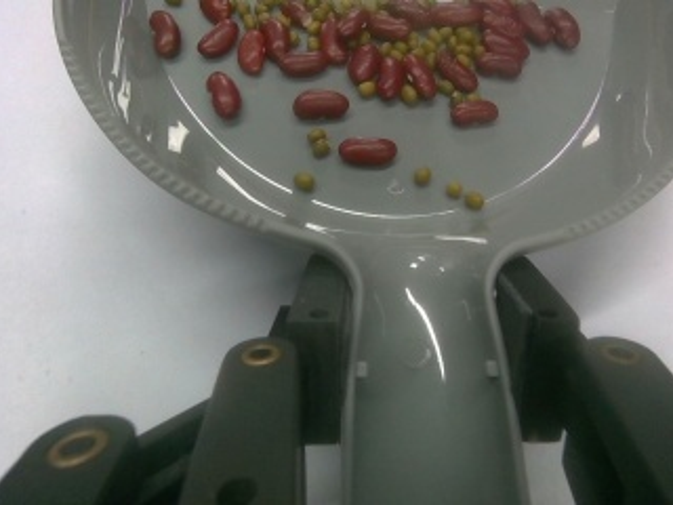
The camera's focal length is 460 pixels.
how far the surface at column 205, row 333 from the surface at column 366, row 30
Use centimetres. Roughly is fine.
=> 11 cm.
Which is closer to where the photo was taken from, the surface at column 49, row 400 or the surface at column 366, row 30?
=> The surface at column 49, row 400.
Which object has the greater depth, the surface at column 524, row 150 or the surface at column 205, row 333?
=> The surface at column 524, row 150.
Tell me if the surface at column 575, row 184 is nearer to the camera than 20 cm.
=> Yes.
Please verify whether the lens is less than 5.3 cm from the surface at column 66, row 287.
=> No.
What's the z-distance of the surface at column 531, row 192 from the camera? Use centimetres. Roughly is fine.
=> 14 cm.
